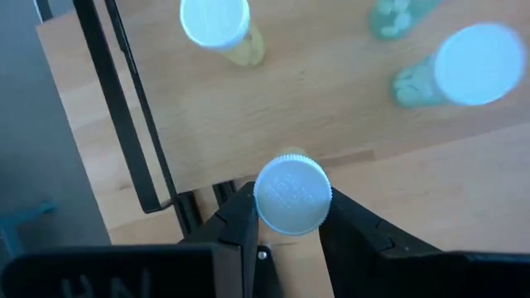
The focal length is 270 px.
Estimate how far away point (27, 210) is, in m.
1.18
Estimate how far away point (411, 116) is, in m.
0.14
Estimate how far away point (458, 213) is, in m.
0.28
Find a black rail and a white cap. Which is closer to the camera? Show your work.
Black rail: pixel (121, 99), depth ≈ 14.4 cm
White cap: pixel (291, 196), depth ≈ 8.7 cm
Depths: 8.7 < 14.4
Answer: white cap
